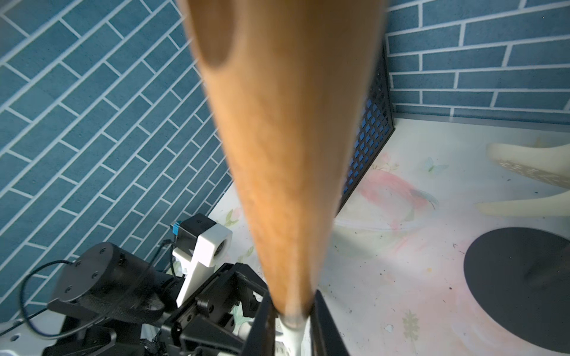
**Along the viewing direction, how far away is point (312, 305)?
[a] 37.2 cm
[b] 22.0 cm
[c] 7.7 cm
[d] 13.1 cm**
[c]

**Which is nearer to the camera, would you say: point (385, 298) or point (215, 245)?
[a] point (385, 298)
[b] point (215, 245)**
[b]

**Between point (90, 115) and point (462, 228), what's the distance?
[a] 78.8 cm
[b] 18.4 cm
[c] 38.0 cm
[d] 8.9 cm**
[a]

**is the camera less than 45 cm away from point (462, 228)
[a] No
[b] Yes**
[b]

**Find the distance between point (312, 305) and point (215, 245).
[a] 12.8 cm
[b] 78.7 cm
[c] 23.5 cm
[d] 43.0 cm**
[a]

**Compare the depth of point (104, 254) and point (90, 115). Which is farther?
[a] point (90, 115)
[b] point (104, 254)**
[a]

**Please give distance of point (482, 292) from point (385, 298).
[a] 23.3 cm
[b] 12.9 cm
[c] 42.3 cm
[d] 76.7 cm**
[b]

